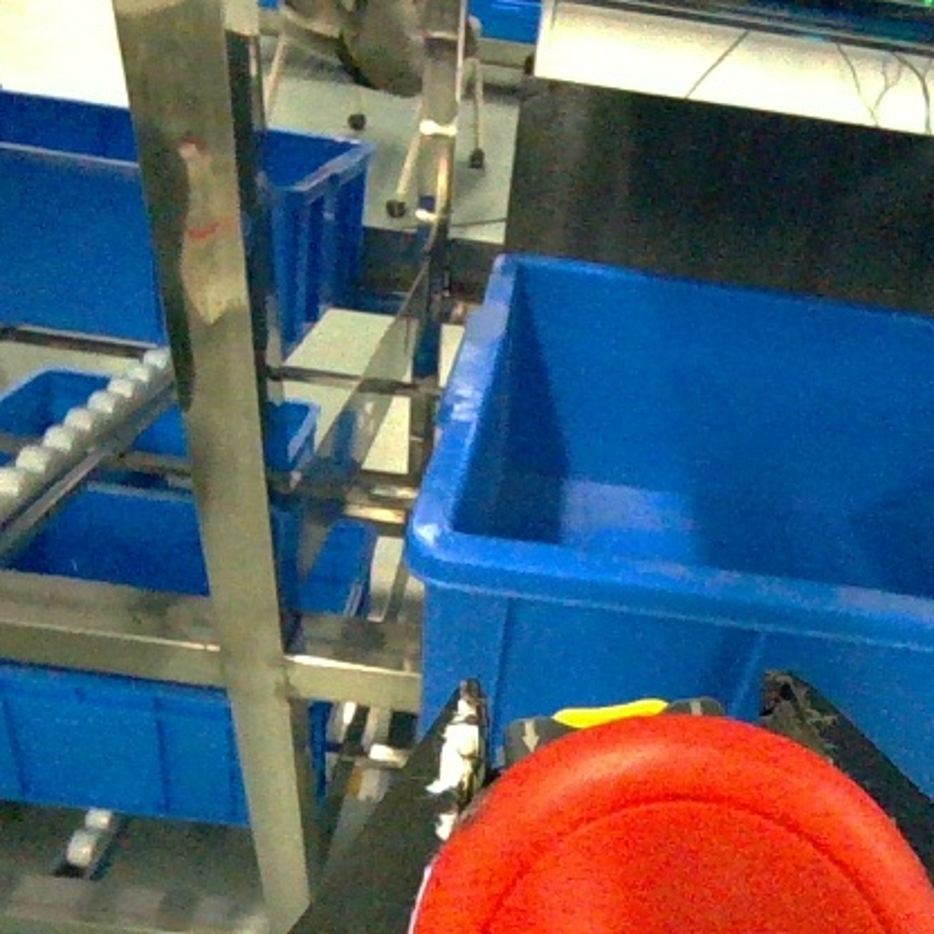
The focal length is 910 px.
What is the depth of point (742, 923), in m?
0.062
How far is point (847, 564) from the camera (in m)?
0.658
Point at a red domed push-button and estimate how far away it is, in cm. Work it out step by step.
Pixel: (685, 890)
Opposite edges: (429, 866), (921, 866)
Apparent size = 921 - 429 = 492 px
Actual size ~ 3.4 cm
Depth = focal length * actual size / apparent size = 910 * 3.4 / 492 = 6.3 cm
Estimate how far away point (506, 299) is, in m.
0.515
